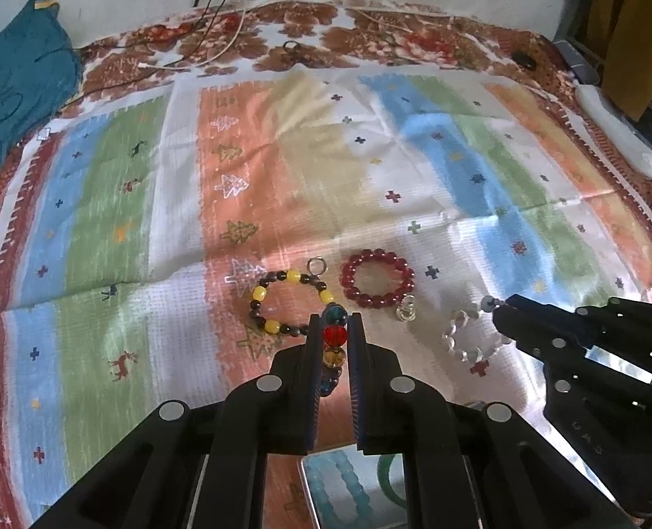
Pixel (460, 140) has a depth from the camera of 18.2 in.
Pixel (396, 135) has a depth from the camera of 17.5 in.
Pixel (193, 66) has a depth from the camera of 20.7 in.
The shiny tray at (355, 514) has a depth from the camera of 7.8 in.
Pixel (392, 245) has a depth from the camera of 13.3 in.
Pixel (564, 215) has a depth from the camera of 15.9 in.
